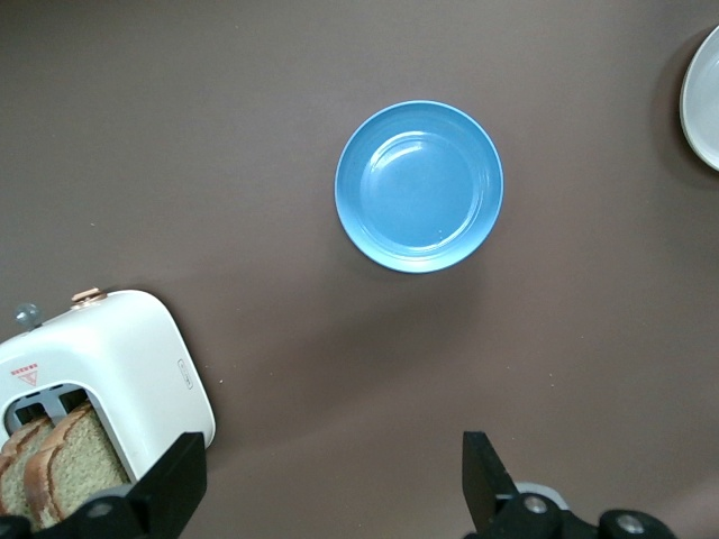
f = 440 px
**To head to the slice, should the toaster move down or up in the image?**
down

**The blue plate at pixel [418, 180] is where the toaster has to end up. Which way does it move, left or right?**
right

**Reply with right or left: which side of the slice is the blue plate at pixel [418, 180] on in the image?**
right

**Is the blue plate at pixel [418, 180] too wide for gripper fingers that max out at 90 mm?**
yes

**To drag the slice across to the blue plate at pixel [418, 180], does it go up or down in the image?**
up

